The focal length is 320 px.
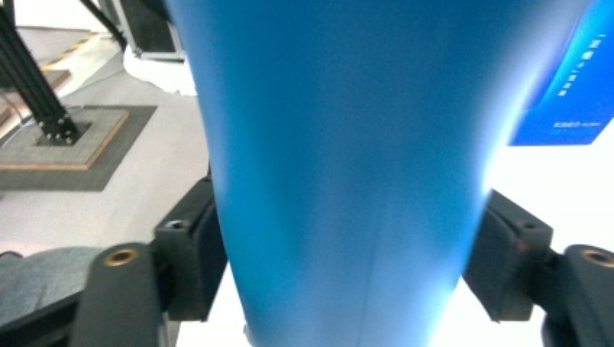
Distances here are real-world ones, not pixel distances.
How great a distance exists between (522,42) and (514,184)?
28.7cm

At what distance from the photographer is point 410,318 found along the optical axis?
0.074 m

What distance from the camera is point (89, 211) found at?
1088 mm

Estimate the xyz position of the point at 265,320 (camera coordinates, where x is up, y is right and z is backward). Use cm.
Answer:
(-3.7, -1.0, -7.8)

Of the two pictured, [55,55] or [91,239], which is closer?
[91,239]

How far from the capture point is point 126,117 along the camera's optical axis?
149.6 centimetres

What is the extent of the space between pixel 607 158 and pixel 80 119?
1.774 meters

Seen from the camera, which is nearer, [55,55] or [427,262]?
[427,262]

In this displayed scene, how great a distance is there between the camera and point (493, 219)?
0.248 ft

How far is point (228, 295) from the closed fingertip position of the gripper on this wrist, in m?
0.131

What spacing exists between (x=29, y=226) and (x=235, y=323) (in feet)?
4.034

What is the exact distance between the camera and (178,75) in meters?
1.724

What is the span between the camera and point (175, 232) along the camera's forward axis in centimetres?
6.9

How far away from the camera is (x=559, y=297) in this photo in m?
0.062

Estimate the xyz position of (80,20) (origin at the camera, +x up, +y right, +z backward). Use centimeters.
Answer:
(104.5, -155.0, -214.0)

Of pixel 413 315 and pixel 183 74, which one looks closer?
pixel 413 315

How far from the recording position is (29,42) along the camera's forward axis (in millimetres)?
2079

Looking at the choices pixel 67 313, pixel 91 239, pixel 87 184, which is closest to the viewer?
pixel 67 313

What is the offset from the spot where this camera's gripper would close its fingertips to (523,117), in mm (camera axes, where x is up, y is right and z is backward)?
(60, 198, -186)

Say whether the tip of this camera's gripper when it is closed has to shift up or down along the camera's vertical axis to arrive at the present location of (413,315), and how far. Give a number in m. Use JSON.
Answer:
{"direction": "down", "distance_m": 0.027}

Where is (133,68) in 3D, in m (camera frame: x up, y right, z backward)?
(0.592, -0.976, -1.767)

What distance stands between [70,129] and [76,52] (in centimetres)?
101.9

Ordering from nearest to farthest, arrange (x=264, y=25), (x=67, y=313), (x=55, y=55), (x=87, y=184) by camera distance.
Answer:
(x=264, y=25) < (x=67, y=313) < (x=87, y=184) < (x=55, y=55)

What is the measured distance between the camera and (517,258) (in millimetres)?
69

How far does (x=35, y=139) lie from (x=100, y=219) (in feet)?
1.952

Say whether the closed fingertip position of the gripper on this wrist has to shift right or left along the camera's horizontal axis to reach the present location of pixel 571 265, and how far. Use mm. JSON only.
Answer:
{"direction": "right", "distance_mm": 43}

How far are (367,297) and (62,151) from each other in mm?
1579
